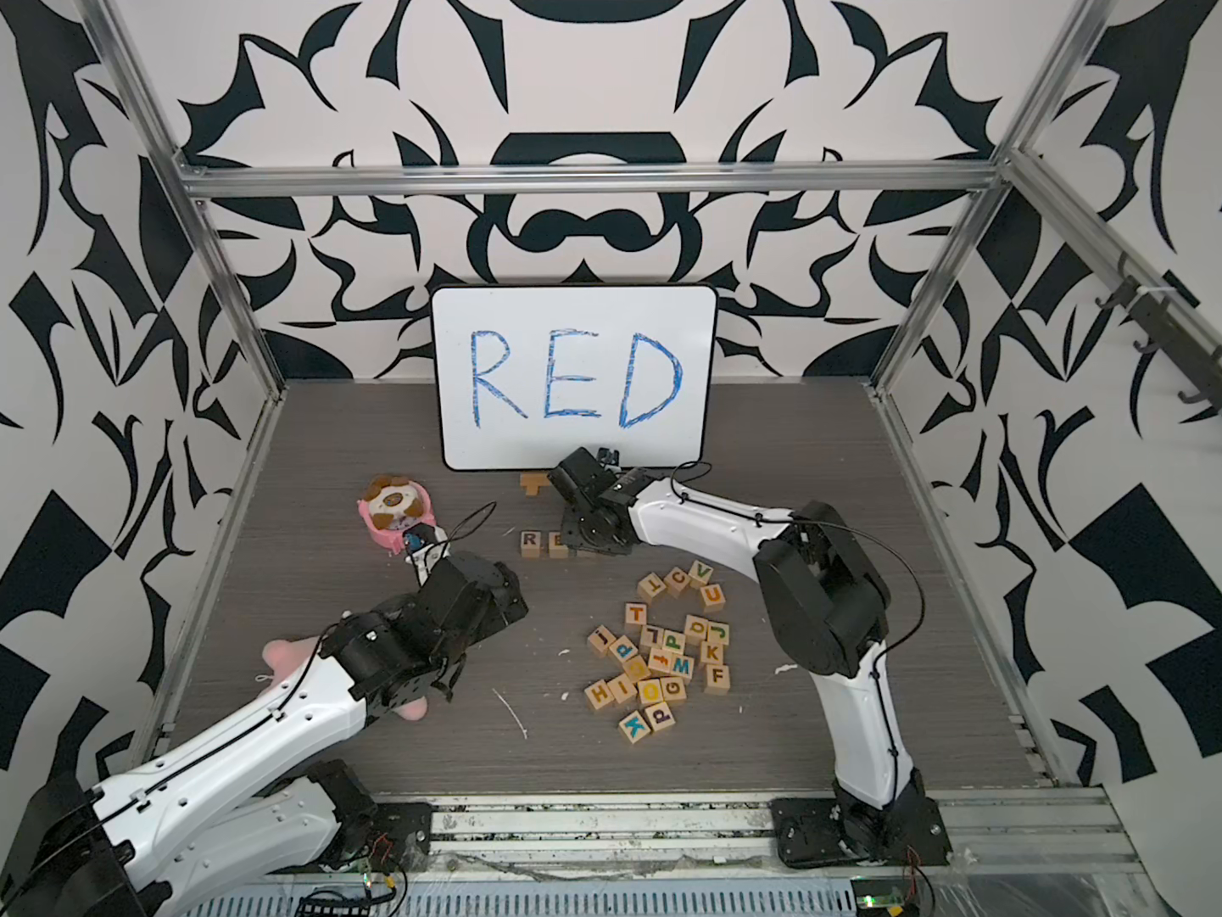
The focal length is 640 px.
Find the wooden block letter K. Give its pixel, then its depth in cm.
(635, 726), 81.2 cm
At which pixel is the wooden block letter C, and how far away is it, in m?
(677, 580), 0.938 m
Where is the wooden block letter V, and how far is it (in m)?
(696, 579), 0.948 m
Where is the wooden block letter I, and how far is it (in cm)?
(622, 689), 84.2 cm
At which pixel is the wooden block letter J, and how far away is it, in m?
(603, 638), 0.886 m
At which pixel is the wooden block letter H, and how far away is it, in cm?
(599, 692), 84.0 cm
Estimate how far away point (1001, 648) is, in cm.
95.9
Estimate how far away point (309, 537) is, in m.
1.013
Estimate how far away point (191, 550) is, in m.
1.003
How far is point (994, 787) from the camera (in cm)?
80.0
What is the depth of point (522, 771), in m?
0.807
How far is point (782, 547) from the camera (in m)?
0.553
